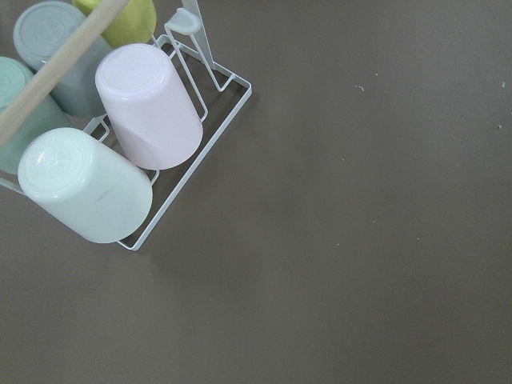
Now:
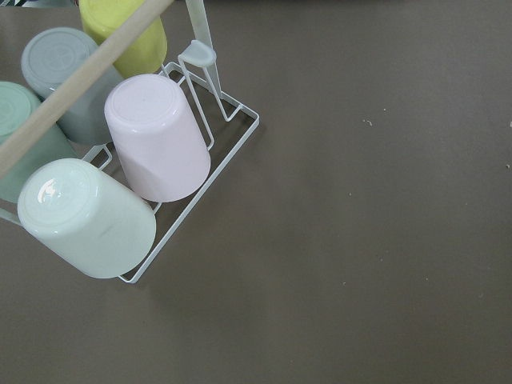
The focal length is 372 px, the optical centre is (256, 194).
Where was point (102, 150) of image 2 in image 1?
[100, 124]
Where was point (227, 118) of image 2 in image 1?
[220, 88]
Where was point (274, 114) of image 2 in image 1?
[267, 82]
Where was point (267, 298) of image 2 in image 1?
[263, 260]
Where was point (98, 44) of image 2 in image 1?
[85, 16]
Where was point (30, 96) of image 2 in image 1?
[23, 69]
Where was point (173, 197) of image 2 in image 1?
[167, 164]
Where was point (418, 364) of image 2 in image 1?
[408, 319]
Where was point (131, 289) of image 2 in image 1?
[133, 256]
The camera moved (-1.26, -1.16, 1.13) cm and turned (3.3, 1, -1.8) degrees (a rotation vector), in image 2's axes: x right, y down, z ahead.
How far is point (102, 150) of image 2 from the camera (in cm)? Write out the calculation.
Same point in image 1: (100, 124)
Lens distortion: small
Corrected for the turn = (100, 124) rotated by (-3.3, -1, 1.8) degrees = (96, 141)
Disparity in y = 141 − 150 = -9 px, too small to triangulate
Depth by eye ≈ 41.6 cm
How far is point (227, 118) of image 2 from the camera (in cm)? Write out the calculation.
Same point in image 1: (220, 88)
Lens distortion: small
Corrected for the turn = (220, 88) rotated by (-3.3, -1, 1.8) degrees = (217, 109)
Disparity in x = 217 − 227 = -10 px
Pixels from centre = 217 − 256 = -39 px
Depth = (focal length × move right − pixels from centre × move ahead) / disparity = (372 × (-1.26) − (-39) × 1.13) / (-10) = (-468.72 − (-44.07)) / (-10) = -424.65 / (-10) = 42.5 cm
